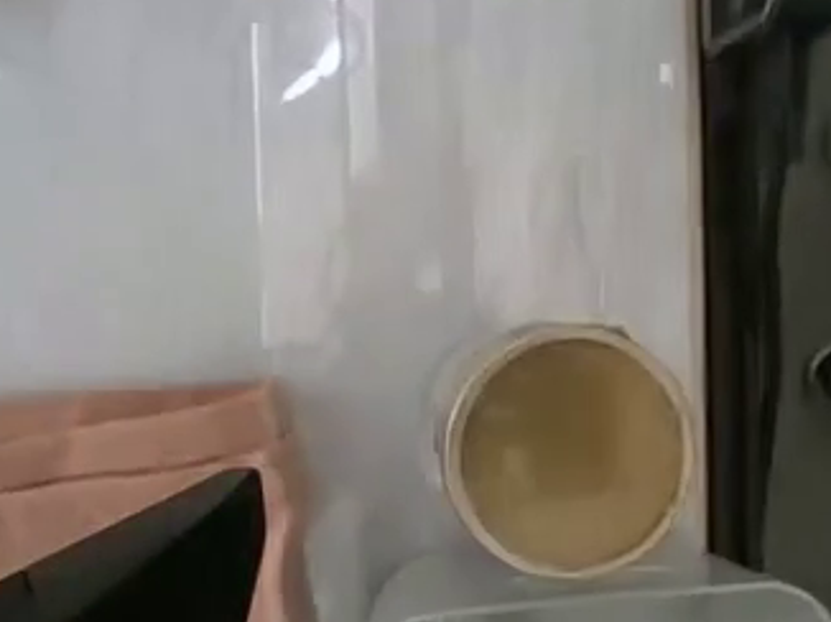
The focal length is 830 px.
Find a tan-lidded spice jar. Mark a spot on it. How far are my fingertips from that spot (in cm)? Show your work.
Where the fingertips would meet: pixel (569, 511), depth ≈ 11.0 cm
Tan-lidded spice jar: pixel (569, 452), depth ≈ 18.9 cm
Forward = object depth − fingertip depth = 18.9 − 11.0 = 7.9 cm
Right of the fingertips ≈ 0.7 cm
Down from the fingertips ≈ 0.0 cm
Distance = √(forward² + right² + down²) = √(7.9² + 0.7² + 0.0²) = 7.9 cm
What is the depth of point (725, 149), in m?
0.306
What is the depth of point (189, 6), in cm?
27.6
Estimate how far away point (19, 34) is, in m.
0.269
